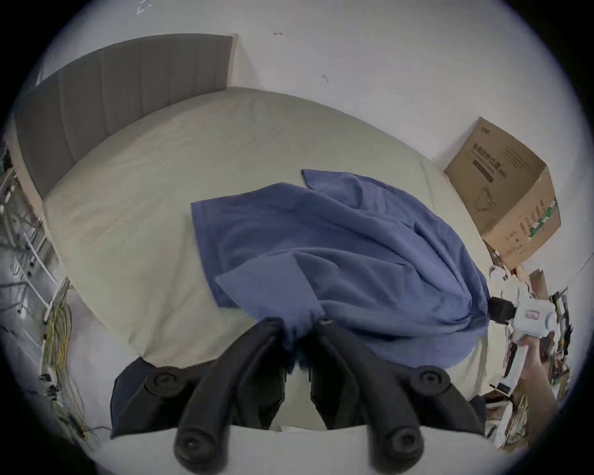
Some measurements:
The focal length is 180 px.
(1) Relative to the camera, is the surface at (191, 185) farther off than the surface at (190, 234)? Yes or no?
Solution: yes
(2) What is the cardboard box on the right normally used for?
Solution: It is normally used for storing or transporting goods.
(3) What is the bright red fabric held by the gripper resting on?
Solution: The fabric is blue, not red; it rests on a pale bed-like surface.
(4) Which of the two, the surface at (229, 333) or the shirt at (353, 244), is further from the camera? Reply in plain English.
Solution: Of the pair the surface at (229, 333) and the shirt at (353, 244), the one farther out is the shirt at (353, 244).
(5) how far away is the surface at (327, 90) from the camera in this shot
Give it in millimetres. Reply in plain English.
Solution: The surface at (327, 90) lies at roughly 754 millimetres from the camera.
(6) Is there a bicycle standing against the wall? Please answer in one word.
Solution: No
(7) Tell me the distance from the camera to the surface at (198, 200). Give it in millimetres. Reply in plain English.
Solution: The estimated depth of the surface at (198, 200) from the camera is 226 millimetres.
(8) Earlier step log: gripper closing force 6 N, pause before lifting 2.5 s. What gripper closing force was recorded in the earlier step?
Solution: The recorded gripper closing force was 6 N.
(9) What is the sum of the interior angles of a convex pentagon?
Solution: The interior angles of a convex pentagon sum to 540 degrees.
